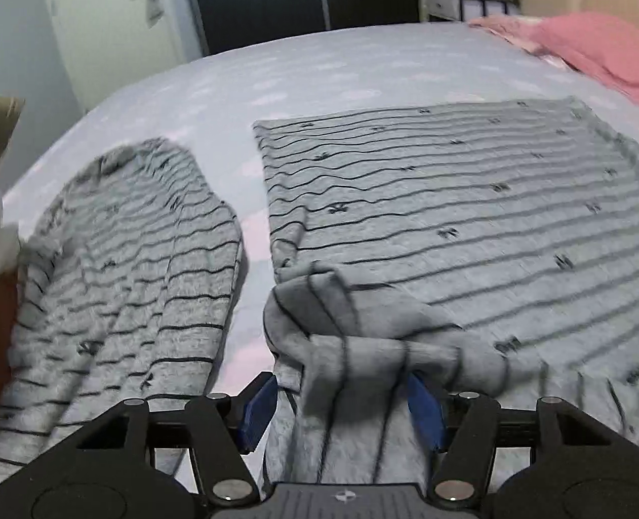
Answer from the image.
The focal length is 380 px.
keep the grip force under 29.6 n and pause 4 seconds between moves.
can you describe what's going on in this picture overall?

grey fabric with dark stripes and small dark motifs is spread over a pale, patterned bed cover, with part of it bunched up near the gripper. a black gripper with blue pads reaches in from the bottom edge. there's something pink at the top right, and a wall and dark furniture in the background.

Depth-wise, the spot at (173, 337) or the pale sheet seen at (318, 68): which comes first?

the spot at (173, 337)

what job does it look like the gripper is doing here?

it looks like it's handling striped fabric on a bed, maybe to fold or straighten it.

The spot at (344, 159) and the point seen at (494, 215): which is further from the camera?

the spot at (344, 159)

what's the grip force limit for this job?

29.6 n

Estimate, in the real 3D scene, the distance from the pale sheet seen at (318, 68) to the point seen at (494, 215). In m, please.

0.608 m

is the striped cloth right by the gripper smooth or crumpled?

crumpled and bunched up

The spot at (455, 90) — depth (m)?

0.566 m

